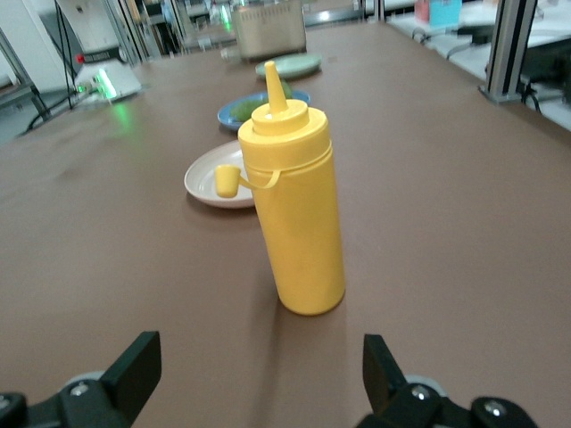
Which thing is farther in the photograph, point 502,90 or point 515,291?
point 502,90

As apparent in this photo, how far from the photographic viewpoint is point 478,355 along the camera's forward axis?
0.248 meters

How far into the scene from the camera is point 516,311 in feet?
0.891

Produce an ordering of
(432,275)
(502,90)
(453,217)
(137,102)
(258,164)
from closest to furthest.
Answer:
(258,164)
(432,275)
(453,217)
(502,90)
(137,102)

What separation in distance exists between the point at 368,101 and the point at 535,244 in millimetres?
480

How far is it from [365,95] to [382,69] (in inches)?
8.12

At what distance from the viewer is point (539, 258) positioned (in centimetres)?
31.1

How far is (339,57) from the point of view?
1.086 meters

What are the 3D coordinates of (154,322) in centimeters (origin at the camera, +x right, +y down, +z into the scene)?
(-12.5, 10.0, 32.2)

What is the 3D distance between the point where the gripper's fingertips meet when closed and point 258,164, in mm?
108

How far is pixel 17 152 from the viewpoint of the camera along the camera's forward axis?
0.834 meters

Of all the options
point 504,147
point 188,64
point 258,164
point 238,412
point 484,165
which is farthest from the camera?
point 188,64

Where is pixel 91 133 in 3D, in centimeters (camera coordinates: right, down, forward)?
(-49.5, -20.7, 86.3)

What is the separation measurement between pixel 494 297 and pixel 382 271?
3.72 inches

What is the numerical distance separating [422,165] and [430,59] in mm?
584

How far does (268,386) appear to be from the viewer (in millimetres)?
254

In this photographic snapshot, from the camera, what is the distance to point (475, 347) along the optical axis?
253 mm

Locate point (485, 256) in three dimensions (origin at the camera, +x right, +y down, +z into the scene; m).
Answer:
(0.187, 0.039, 0.324)

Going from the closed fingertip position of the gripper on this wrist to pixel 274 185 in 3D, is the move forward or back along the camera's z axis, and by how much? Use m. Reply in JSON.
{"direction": "forward", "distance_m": 0.053}

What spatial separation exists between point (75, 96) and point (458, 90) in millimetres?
1111

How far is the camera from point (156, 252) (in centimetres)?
40.9

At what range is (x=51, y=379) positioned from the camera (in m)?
0.289

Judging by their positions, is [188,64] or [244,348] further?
[188,64]

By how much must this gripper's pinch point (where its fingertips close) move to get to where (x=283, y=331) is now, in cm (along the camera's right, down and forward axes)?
(0.7, 3.9, 12.9)

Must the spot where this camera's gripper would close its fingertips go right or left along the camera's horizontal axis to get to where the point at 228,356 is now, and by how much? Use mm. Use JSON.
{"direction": "left", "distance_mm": 37}

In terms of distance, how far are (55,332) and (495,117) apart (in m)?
0.670

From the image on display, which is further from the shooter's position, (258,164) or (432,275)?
(432,275)
